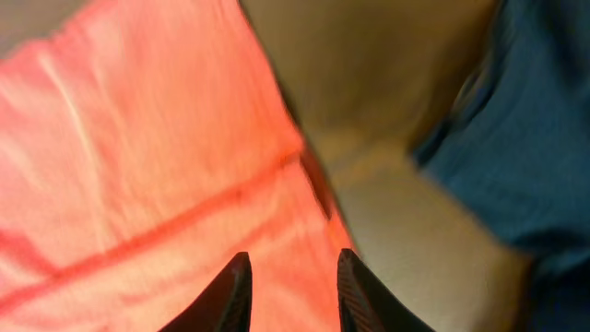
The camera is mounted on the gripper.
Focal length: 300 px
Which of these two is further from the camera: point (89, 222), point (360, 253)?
point (89, 222)

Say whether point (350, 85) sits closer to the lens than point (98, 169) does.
yes

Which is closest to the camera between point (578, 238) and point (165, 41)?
point (578, 238)

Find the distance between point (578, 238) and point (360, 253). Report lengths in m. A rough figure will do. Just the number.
0.11

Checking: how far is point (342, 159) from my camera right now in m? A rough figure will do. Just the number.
0.20

